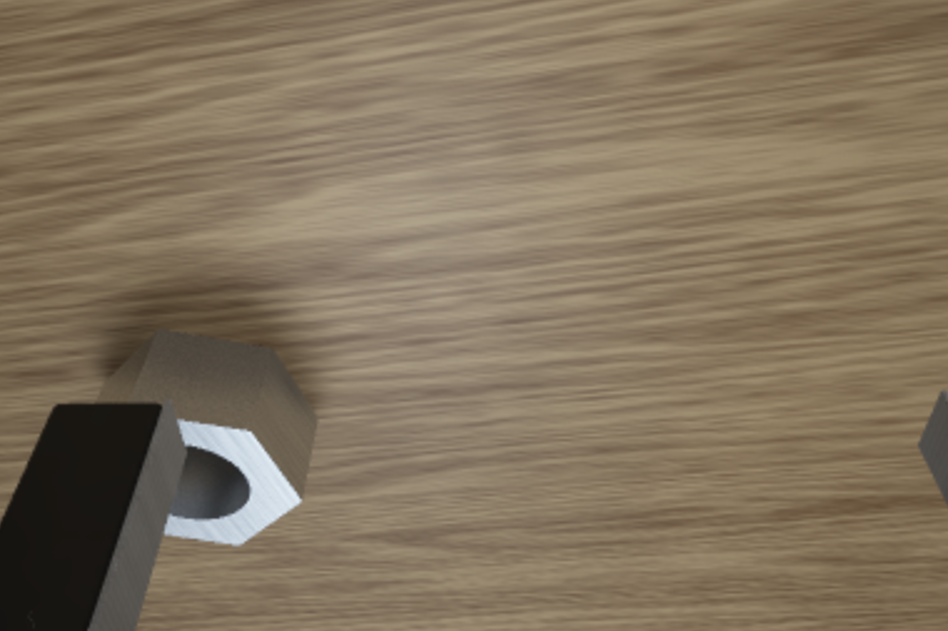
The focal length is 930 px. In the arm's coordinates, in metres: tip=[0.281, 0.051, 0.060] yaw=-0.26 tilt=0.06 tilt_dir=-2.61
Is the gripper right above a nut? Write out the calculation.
Nut: at (230, 420)
Spot straight below the gripper: (542, 182)
Offset right in the image ~ -0.055 m
Offset up in the image ~ -0.041 m
Image right, in the arm's axes = (cos(yaw), sin(yaw)) = (cos(-0.26), sin(-0.26)) = (0.966, -0.257)
Image up, in the arm's axes = (-sin(yaw), cos(yaw)) = (0.257, 0.966)
Move = offset right * image right + offset up * image up = -0.055 * (0.966, -0.257) + (-0.041) * (0.257, 0.966) = (-0.064, -0.025) m
Target = tip + move = (0.281, 0.051) + (-0.064, -0.025) = (0.217, 0.026) m
Length of the move = sqrt((-0.064)**2 + (-0.025)**2) = 0.069 m
Lined up (within 0.02 m)? 0.069 >= 0.02, so no
